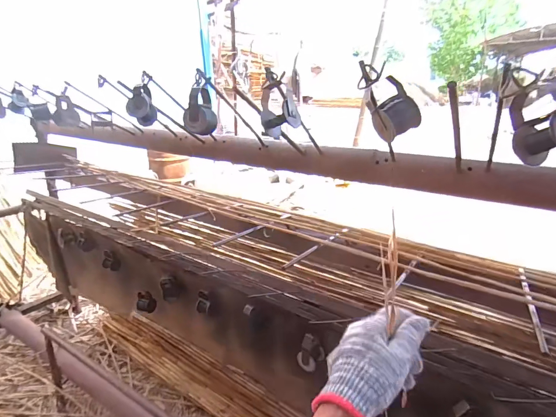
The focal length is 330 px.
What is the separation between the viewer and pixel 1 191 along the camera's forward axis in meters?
1.91

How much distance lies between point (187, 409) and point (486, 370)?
1.14m

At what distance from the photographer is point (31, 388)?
1.34 m

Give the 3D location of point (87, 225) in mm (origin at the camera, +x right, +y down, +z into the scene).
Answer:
(-669, 58, 1177)

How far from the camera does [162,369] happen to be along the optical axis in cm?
141.7

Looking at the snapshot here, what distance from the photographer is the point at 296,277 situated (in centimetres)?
103.5

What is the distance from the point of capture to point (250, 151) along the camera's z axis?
0.80 metres

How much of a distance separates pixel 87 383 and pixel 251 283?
0.81 meters

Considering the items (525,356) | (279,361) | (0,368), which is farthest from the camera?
(0,368)

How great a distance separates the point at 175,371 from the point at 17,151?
1071 mm

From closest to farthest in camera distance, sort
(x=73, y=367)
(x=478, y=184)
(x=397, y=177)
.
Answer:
(x=478, y=184) → (x=397, y=177) → (x=73, y=367)

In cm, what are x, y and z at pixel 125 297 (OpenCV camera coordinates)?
(-59.1, 34.4, 129.4)

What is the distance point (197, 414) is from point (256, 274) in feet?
2.66

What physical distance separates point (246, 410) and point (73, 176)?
1168 mm

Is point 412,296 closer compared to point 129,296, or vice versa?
point 412,296

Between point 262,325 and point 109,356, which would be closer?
point 262,325

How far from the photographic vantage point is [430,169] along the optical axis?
2.018ft

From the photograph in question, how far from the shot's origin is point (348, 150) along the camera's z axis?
704 mm

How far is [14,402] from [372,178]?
1516 mm

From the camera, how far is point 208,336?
100.0cm

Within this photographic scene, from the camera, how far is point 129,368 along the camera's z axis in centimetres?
146.9

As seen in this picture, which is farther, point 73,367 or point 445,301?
point 73,367

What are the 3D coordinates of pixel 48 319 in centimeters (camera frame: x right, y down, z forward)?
(-113.0, 54.7, 164.9)
